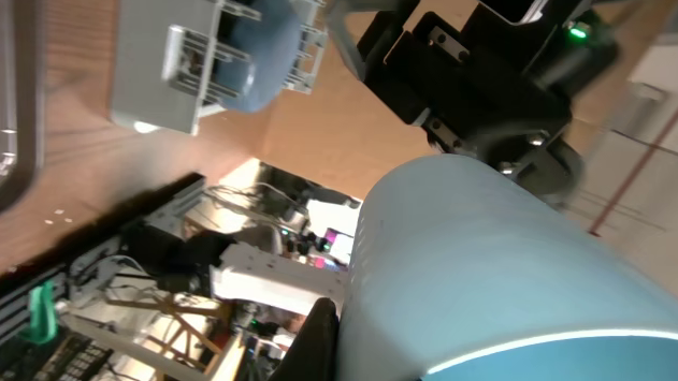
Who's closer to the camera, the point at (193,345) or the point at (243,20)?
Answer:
The point at (243,20)
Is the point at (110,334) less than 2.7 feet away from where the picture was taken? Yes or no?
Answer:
No
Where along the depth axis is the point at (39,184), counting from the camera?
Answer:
1.1 feet
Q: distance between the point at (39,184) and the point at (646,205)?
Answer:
12.6 feet
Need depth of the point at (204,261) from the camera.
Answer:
1.4 feet
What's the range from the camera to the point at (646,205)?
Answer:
9.5 feet
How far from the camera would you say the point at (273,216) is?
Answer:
11.4 feet
